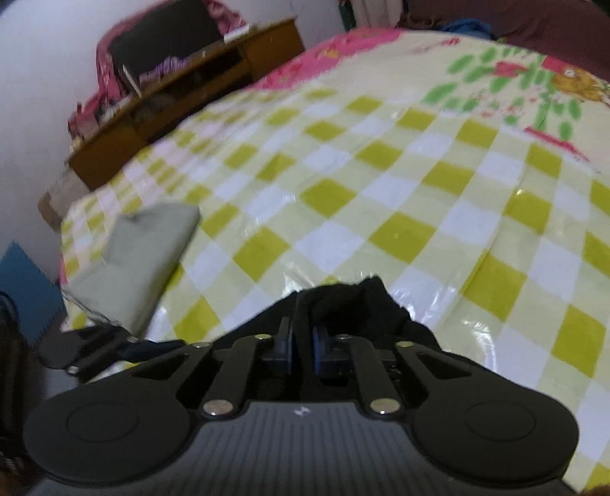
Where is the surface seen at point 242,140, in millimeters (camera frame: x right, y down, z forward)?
(-108, -214, 471)

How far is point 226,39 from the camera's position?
1.18 m

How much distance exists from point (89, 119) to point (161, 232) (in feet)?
4.20

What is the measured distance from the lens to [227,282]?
0.30 m

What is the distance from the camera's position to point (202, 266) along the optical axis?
0.33 meters

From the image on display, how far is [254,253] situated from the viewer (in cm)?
30.7

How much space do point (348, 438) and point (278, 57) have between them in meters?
1.53

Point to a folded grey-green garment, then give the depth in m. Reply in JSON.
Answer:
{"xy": [133, 259], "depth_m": 0.362}

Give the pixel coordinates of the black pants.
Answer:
(350,301)

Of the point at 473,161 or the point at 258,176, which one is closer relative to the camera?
the point at 473,161

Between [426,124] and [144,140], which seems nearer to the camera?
[426,124]

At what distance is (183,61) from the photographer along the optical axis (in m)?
1.13

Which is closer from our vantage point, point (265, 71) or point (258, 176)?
point (258, 176)

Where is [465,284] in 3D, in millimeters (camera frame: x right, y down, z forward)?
(142, 22, 216)

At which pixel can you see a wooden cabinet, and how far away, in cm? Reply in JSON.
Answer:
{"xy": [183, 95], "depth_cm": 107.9}

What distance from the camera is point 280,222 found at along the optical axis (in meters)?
0.32

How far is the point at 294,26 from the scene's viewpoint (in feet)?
3.59

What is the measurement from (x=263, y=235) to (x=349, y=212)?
0.10 metres

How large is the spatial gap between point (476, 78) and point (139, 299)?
0.73m

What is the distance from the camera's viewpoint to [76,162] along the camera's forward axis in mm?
917
